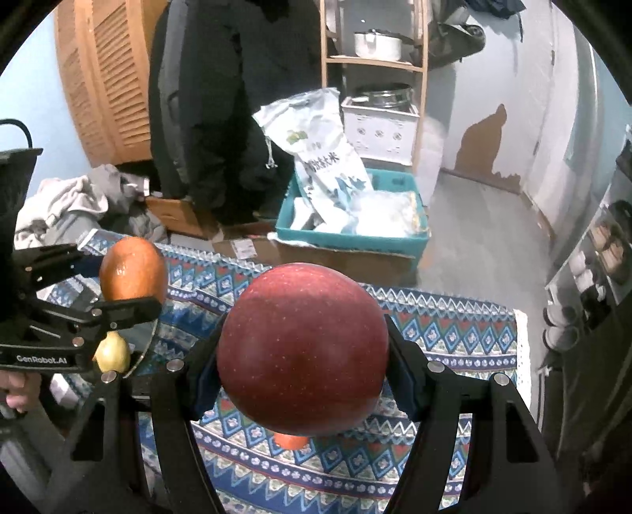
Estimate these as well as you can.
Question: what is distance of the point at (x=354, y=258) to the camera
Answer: roughly 55.9 centimeters

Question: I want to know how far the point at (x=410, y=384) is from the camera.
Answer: roughly 6.7 centimeters

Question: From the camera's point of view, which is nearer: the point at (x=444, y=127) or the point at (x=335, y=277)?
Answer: the point at (x=335, y=277)

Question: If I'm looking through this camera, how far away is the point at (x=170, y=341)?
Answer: roughly 33.1 centimeters

